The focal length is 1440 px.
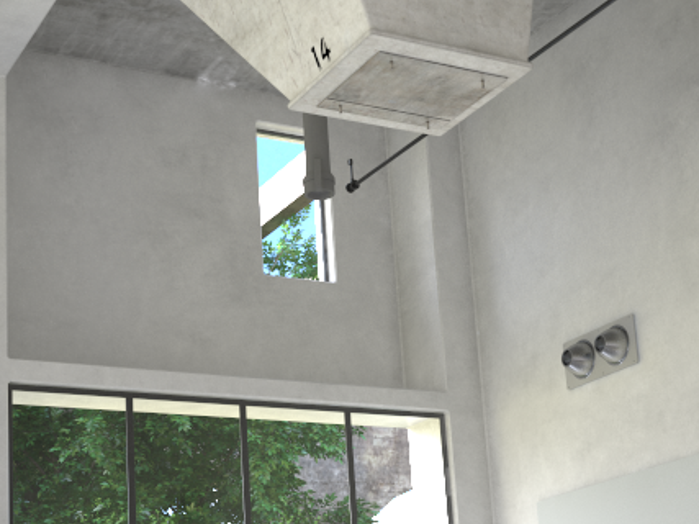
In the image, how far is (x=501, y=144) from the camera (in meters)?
15.1

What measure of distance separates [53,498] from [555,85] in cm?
2042

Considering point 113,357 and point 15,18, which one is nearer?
point 15,18

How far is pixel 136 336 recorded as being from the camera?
14069 mm

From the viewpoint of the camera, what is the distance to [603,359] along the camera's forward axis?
13.2m

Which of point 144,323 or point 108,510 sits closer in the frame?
point 144,323

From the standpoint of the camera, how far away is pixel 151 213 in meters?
14.6

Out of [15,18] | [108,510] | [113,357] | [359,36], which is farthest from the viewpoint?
[108,510]

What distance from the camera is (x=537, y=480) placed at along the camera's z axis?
548 inches

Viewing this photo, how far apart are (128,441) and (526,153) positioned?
501cm

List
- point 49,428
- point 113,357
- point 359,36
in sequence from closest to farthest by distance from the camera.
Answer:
point 359,36 → point 113,357 → point 49,428

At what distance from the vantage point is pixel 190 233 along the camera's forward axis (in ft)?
48.4

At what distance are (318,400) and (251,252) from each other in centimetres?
195

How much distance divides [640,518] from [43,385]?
540 cm

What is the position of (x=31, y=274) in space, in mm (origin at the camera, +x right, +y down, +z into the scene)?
(-3032, 124, 13747)

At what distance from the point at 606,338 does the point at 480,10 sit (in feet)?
14.8

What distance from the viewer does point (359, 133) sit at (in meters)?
16.2

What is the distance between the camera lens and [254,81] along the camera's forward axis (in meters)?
15.5

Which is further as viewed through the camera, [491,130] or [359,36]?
[491,130]

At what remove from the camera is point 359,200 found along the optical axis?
1592 centimetres

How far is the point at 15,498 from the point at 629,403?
20462mm

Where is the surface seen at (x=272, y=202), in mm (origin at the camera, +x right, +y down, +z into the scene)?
(-2194, -1668, 41252)

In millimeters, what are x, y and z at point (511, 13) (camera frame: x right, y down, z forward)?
(1045, -1587, 9475)
